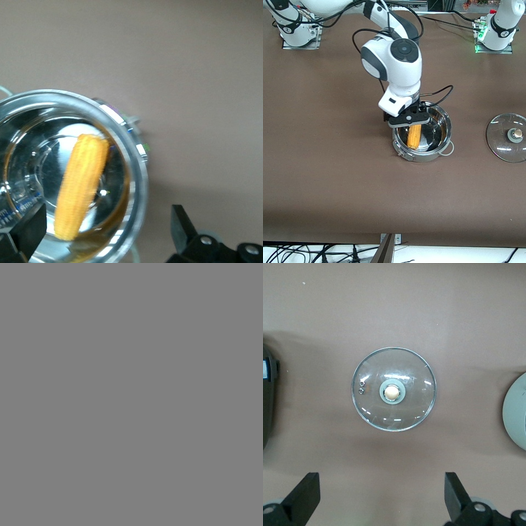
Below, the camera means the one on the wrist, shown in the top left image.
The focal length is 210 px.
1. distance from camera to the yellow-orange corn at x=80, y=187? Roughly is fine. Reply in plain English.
The yellow-orange corn at x=80, y=187 sits about 268 mm away.
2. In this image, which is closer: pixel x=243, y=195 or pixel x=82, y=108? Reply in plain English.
That would be pixel x=82, y=108.
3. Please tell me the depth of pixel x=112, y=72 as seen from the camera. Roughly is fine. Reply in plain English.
Depth: 384 mm.
